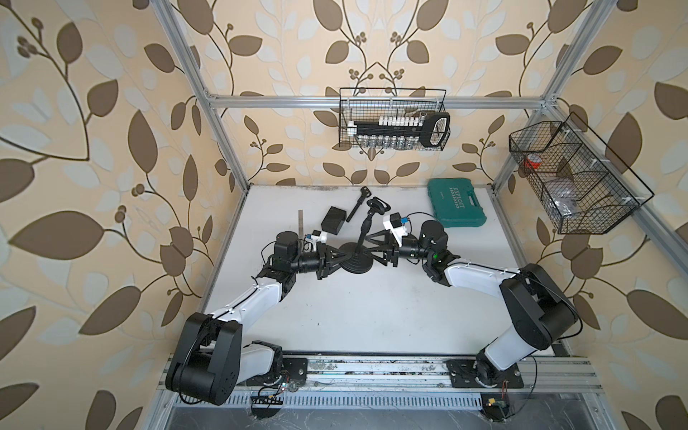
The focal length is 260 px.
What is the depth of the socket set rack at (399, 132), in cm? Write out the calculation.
True size ~ 10.5 cm
Edge pixels: (399, 117), (399, 148)
Apparent size = 148 - 117 = 31 px
Depth = focal length * true size / apparent size = 260 * 10.5 / 31 = 88.1 cm
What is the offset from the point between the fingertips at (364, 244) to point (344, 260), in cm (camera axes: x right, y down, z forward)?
-5.6, 4.4, -1.5
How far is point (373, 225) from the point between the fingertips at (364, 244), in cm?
9.0
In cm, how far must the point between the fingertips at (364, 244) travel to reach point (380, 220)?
10.7
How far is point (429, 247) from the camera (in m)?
0.699
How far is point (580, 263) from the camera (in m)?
0.818
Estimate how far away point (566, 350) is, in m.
0.834
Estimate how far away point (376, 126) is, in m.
0.842
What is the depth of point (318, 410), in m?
0.702
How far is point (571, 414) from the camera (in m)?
0.698
